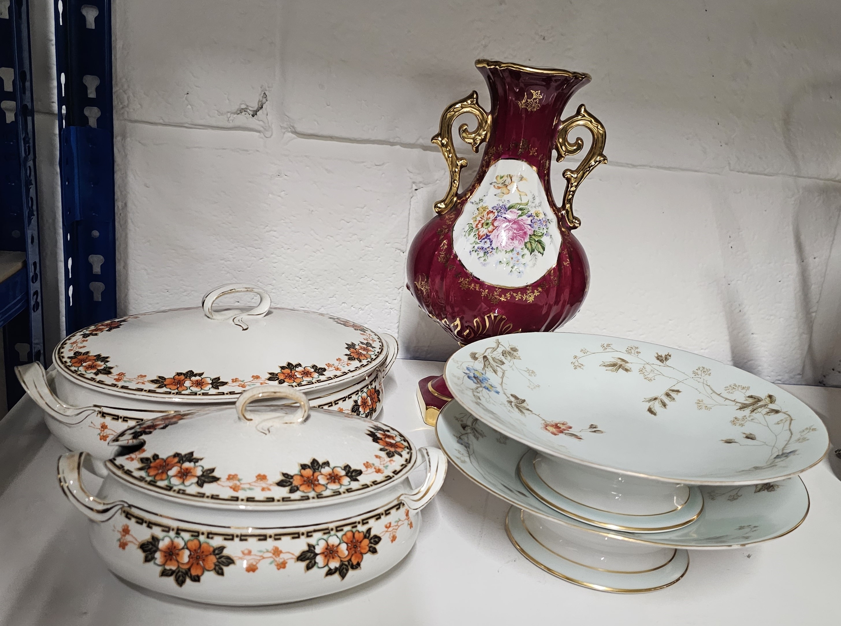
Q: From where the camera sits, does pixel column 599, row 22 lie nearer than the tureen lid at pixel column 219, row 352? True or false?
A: False
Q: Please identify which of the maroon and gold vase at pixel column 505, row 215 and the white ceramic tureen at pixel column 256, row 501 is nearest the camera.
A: The white ceramic tureen
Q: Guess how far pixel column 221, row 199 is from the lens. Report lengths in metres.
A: 0.884 m
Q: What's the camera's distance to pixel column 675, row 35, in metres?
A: 0.893 m
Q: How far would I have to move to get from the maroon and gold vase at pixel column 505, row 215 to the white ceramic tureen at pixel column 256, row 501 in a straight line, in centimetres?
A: 34.3 cm
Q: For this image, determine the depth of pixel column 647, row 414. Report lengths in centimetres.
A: 72.3 cm
